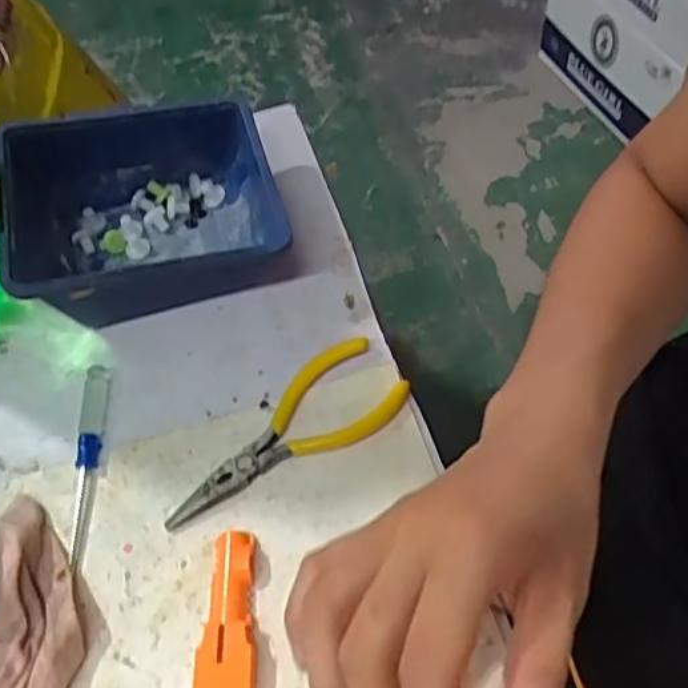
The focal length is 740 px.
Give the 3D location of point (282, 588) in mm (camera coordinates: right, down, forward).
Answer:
(-27, 107, 329)

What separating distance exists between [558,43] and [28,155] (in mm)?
1172

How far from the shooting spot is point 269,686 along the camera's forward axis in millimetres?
309

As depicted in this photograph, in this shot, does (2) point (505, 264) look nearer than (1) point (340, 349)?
No

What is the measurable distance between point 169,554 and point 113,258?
17.5 centimetres

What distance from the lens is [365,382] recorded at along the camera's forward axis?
0.377 meters

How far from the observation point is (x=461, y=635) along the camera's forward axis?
0.219 m

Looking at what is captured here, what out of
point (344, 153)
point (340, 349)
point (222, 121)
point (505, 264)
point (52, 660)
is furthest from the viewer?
point (344, 153)

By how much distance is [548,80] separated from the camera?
138.4cm

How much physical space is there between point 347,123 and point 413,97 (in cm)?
13.2

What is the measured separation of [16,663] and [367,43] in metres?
1.325

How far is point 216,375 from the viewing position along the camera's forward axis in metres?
0.389

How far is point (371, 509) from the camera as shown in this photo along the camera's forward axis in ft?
1.142

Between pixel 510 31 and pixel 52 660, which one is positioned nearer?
pixel 52 660

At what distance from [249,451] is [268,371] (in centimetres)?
4.8

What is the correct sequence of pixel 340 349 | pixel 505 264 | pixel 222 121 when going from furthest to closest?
pixel 505 264 > pixel 222 121 > pixel 340 349

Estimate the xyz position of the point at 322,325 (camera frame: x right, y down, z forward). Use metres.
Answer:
(-0.011, -0.010, 0.403)

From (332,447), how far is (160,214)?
180 millimetres

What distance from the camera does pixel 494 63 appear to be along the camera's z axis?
140.1cm

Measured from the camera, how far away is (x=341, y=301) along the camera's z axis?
40.9 cm

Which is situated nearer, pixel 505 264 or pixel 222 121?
pixel 222 121

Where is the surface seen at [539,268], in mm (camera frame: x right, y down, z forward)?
(317, -123, 1196)

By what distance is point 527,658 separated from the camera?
0.230 metres
